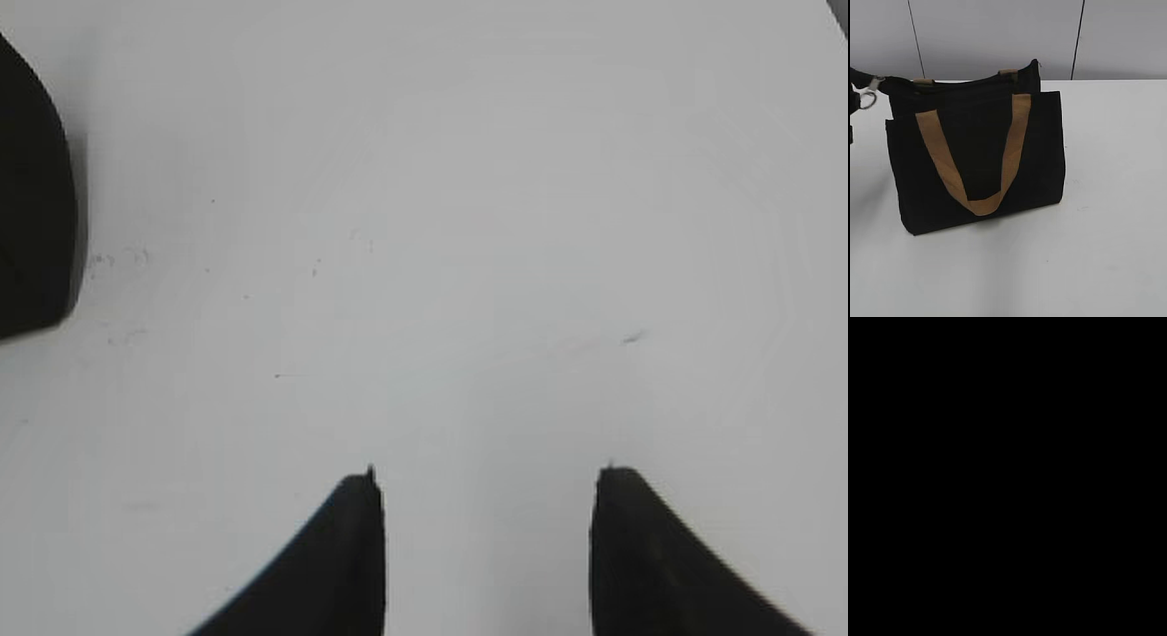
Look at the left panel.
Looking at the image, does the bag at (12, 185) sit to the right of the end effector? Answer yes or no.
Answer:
No.
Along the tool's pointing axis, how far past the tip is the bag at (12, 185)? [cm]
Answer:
Around 29.8cm to go.
